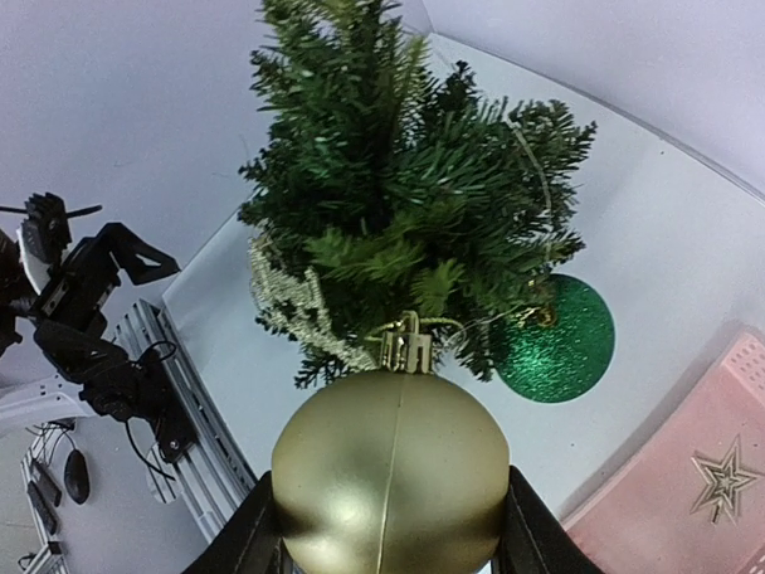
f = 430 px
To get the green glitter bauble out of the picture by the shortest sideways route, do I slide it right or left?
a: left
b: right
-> b
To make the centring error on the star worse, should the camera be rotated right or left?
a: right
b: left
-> b
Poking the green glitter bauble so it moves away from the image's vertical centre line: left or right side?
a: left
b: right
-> a
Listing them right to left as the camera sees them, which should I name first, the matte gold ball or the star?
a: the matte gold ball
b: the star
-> b
